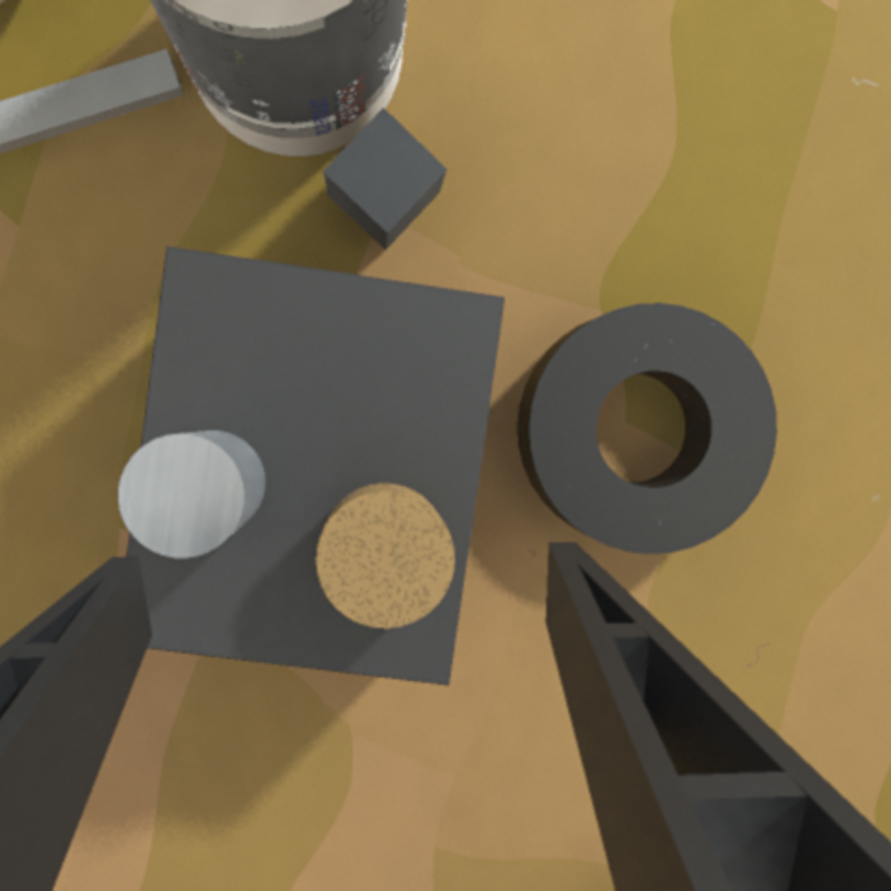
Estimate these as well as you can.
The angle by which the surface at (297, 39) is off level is 90°.
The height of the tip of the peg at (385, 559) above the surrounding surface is 0.7 in.
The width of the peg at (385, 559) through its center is 1.1 in.
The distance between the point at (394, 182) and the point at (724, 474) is 4.7 in.
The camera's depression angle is 84°.
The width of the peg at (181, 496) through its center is 0.9 in.
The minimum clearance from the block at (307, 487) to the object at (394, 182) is 0.7 in.
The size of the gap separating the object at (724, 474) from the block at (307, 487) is 0.7 in.
